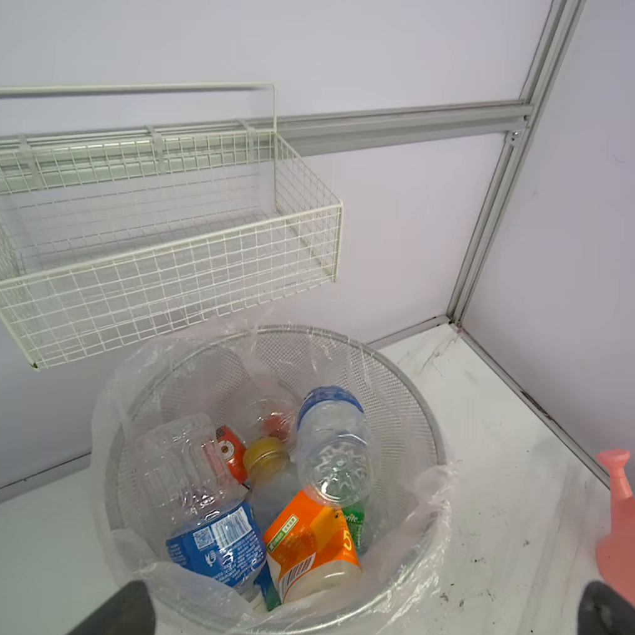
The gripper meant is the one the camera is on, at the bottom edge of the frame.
### Estimate the camera's range to the plastic bottle @ 212,491. I need it in mm. Format: JSON
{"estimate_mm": 361}

### How much lateral travel brings the tool tip in line with the plastic bottle @ 212,491 (mm)? Format: JSON Count right as positive.
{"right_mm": -131}

